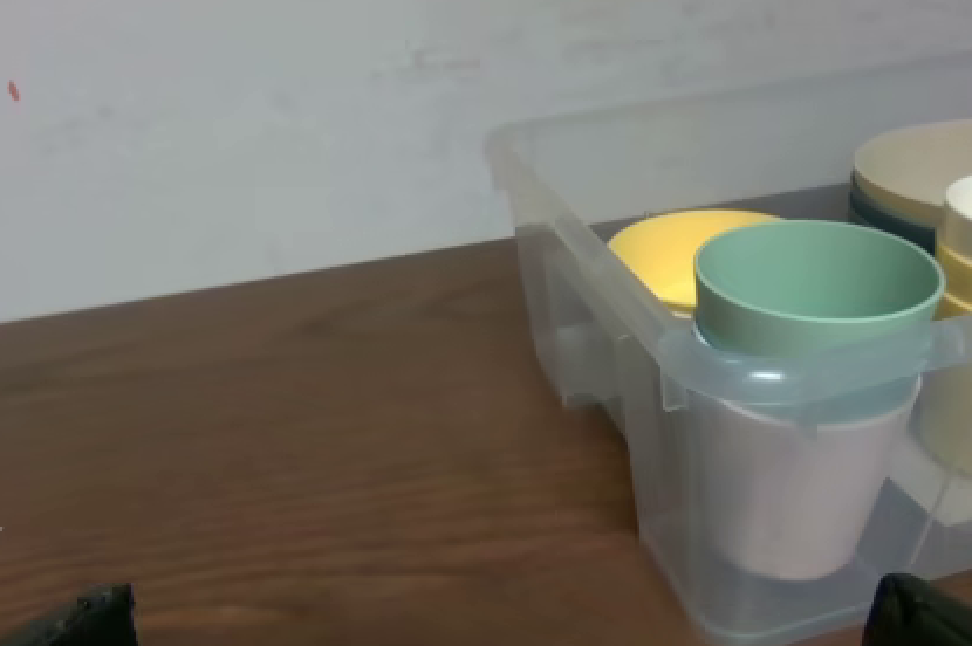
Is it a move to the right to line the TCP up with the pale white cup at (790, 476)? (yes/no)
Yes

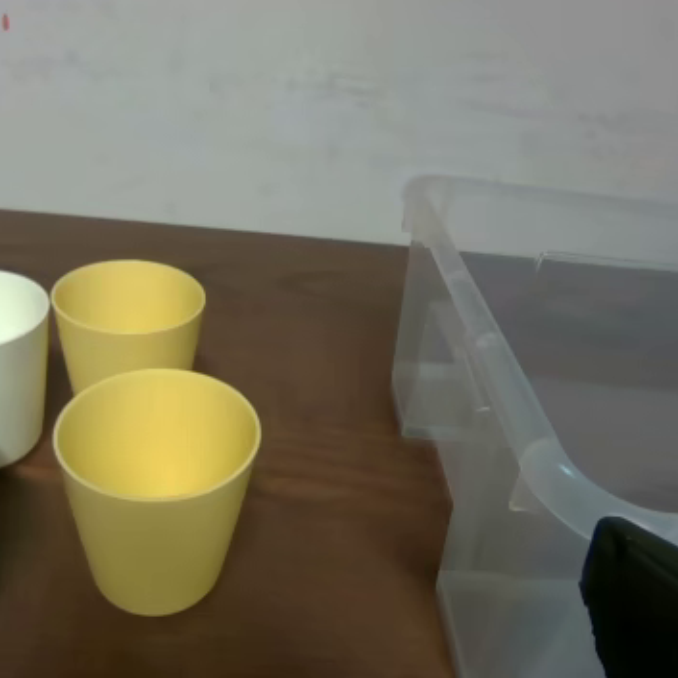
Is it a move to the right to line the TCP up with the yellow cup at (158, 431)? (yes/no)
No

